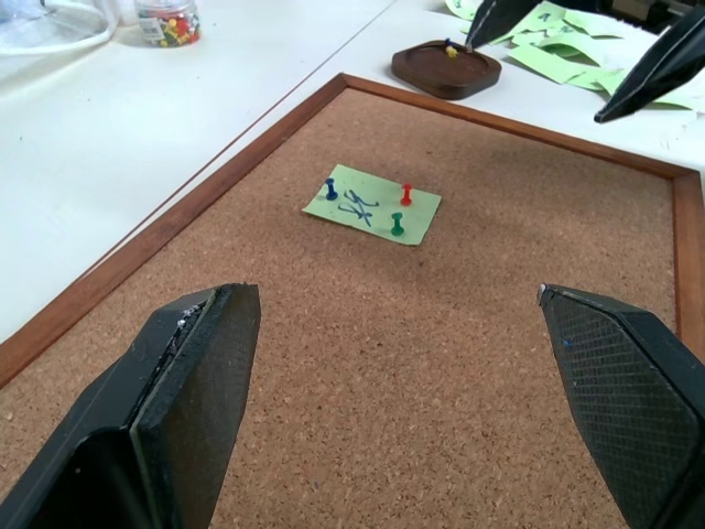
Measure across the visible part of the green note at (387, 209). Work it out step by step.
Physical size ≈ 7.2 cm
Endpoints: (321, 189), (429, 222)
Size in pixels = √((429 - 321)² + (222 - 189)²) = 113 px
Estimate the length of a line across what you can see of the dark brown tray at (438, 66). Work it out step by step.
Physical size ≈ 9.3 cm
Endpoints: (401, 51), (487, 87)
Size in pixels = √((487 - 401)² + (87 - 51)²) = 93 px
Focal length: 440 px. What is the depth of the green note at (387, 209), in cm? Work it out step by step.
Distance = focal length × physical size / size in pixels = 440 × 7.2 / 113 = 28.0 cm
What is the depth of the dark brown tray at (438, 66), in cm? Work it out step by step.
Distance = focal length × physical size / size in pixels = 440 × 9.3 / 93 = 44.0 cm
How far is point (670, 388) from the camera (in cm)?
6.1
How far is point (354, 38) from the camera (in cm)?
47.7
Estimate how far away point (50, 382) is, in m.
0.181
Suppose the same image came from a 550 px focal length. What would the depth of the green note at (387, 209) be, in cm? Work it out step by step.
Distance = focal length × physical size / size in pixels = 550 × 7.2 / 113 = 35.0 cm
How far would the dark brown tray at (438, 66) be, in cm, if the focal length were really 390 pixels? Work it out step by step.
Distance = focal length × physical size / size in pixels = 390 × 9.3 / 93 = 39.0 cm
